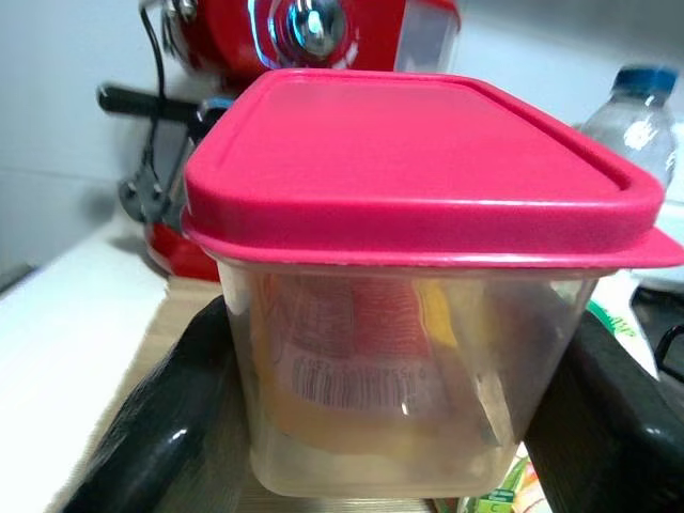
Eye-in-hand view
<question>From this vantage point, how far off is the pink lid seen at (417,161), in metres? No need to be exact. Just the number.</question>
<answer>0.06</answer>
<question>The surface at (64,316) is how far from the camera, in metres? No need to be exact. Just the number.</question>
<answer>0.29</answer>
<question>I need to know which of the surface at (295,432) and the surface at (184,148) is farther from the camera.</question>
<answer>surface at (184,148)</answer>
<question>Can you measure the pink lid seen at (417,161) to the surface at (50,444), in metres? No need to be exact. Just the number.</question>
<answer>0.21</answer>
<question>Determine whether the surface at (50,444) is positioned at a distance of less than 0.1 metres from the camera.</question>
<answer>no</answer>
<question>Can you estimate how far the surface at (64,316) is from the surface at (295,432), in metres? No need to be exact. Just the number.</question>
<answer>0.28</answer>
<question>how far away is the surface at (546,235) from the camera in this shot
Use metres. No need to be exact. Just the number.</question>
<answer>0.05</answer>
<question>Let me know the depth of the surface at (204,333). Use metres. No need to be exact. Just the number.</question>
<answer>0.07</answer>
